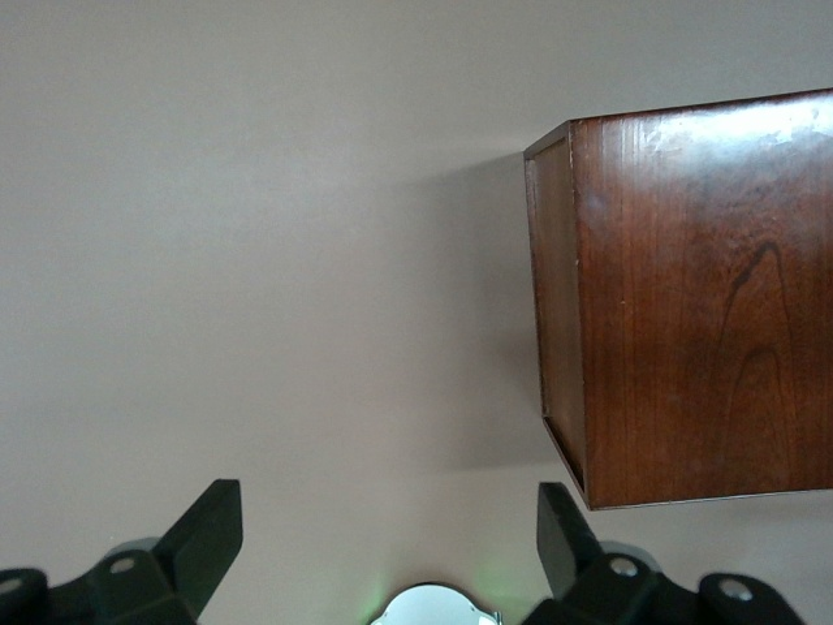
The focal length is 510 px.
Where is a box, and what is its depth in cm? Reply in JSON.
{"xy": [691, 293], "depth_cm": 41.9}
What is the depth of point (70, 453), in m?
0.702
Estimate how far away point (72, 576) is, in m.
0.740
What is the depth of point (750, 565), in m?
0.704
